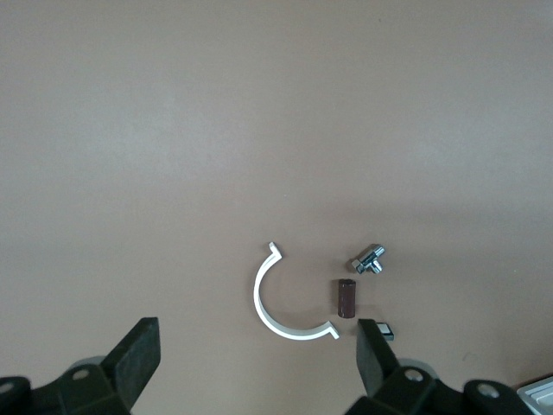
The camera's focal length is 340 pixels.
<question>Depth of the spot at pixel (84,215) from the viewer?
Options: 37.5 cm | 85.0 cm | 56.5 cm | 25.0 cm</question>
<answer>56.5 cm</answer>
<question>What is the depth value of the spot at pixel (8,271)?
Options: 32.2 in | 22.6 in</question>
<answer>22.6 in</answer>
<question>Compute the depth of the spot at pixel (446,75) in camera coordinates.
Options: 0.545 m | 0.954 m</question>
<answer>0.545 m</answer>
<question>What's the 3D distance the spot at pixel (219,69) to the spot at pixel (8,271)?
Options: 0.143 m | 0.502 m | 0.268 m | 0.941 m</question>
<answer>0.502 m</answer>
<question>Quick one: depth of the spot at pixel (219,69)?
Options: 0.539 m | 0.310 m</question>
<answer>0.539 m</answer>
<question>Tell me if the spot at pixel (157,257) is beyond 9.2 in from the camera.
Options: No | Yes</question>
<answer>Yes</answer>
